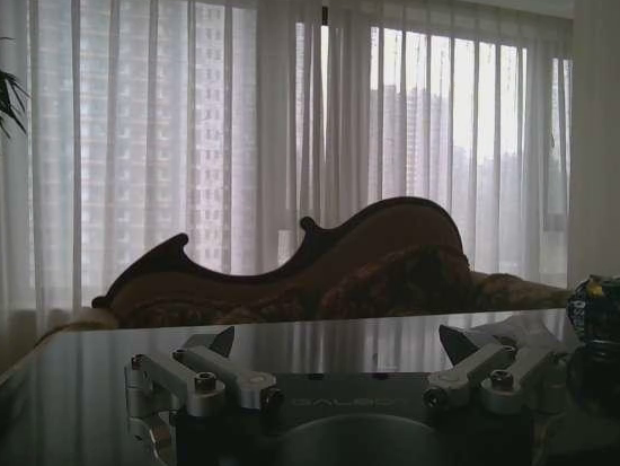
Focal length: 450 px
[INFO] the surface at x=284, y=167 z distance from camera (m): 2.59
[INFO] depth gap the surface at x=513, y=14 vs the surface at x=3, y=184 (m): 0.74
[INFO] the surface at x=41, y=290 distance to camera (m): 2.27
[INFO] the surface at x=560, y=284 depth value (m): 3.11
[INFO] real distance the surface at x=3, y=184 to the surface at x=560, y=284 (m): 3.49
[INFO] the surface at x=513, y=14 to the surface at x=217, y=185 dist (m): 2.31
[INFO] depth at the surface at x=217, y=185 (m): 2.48
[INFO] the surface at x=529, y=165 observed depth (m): 3.05
